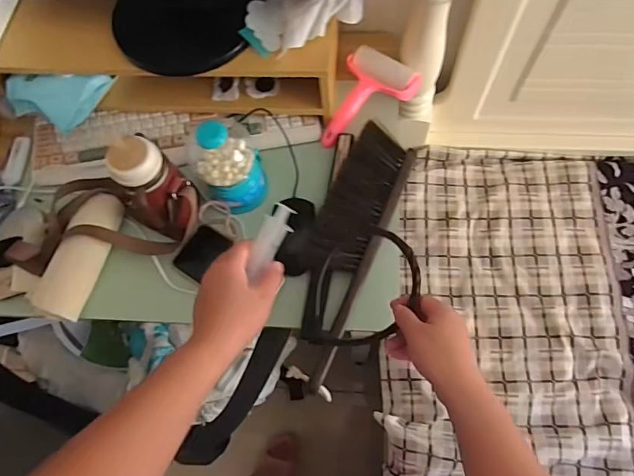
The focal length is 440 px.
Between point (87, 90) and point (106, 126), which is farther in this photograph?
point (106, 126)

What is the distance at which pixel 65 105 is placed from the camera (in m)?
0.61

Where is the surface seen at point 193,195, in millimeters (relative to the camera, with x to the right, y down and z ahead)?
(-157, -54, 570)

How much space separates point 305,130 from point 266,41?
135mm

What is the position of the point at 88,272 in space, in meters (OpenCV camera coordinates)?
(-0.309, 0.047, 0.610)

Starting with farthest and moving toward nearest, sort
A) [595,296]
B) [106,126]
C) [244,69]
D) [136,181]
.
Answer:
1. [595,296]
2. [106,126]
3. [244,69]
4. [136,181]

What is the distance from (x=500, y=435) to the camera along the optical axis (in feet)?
1.13

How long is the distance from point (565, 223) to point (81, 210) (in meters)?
0.81

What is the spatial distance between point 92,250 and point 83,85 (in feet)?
0.74

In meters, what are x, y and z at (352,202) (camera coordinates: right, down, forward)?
(0.048, -0.048, 0.597)

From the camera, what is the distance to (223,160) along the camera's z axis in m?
0.58

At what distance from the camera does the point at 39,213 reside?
0.64 metres

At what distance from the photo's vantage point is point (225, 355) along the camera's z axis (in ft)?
1.24

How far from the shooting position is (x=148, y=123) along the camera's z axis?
68.4cm

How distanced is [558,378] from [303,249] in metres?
0.49

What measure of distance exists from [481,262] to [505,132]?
0.26 metres

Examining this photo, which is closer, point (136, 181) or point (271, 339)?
point (136, 181)

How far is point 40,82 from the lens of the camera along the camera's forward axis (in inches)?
24.27

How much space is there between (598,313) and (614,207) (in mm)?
214

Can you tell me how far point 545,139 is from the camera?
849 millimetres

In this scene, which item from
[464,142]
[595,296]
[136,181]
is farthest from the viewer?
[464,142]

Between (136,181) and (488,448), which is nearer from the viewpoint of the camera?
(488,448)

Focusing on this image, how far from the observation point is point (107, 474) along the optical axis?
0.31m
